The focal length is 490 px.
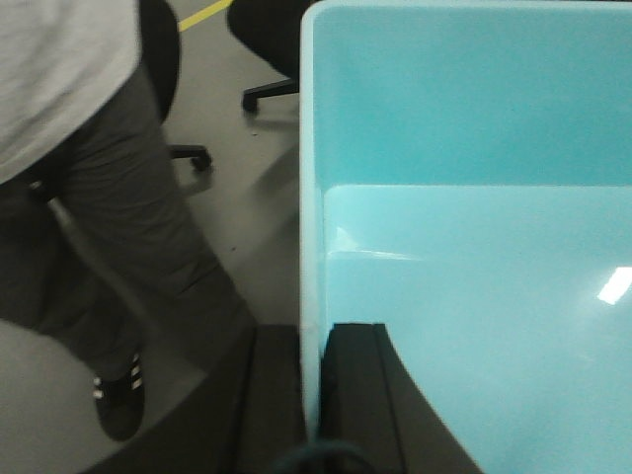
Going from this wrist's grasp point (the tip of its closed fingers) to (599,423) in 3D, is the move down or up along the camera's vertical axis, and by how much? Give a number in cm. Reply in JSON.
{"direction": "down", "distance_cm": 5.8}

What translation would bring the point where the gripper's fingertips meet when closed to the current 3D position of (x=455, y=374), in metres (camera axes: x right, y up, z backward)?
(0.067, -0.041, -0.098)

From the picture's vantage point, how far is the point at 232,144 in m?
1.511

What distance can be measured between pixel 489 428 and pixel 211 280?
0.719m

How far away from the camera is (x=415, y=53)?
8.46 inches

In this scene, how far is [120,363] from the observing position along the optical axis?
1067 millimetres

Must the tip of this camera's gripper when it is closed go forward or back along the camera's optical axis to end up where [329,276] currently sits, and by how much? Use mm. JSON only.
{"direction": "forward", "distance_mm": 117}

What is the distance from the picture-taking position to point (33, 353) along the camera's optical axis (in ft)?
4.005

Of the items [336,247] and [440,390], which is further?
[336,247]

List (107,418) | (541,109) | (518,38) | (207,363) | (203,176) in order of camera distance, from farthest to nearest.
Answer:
(203,176) → (107,418) → (207,363) → (541,109) → (518,38)

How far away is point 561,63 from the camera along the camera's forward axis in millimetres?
215

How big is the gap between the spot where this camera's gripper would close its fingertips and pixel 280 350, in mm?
20

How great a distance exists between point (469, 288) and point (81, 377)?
46.75 inches

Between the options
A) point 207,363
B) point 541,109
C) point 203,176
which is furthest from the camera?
point 203,176

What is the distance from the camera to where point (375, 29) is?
20.8cm

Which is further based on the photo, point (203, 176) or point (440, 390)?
point (203, 176)

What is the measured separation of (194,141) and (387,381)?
59.67 inches

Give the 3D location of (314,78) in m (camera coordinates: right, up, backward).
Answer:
(0.004, 0.055, -0.194)

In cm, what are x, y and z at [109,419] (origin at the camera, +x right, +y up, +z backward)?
(-43.7, -45.4, -109.8)

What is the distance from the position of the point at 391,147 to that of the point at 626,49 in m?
0.103

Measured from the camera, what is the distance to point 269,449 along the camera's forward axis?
72 millimetres

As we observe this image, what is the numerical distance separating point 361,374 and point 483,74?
177 millimetres

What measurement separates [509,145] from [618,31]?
0.209 feet

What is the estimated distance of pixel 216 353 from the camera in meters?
0.902

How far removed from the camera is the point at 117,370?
1076 mm

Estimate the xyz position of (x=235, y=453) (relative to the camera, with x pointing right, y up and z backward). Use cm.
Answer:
(-1.0, -3.6, -7.4)

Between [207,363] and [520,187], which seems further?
[207,363]
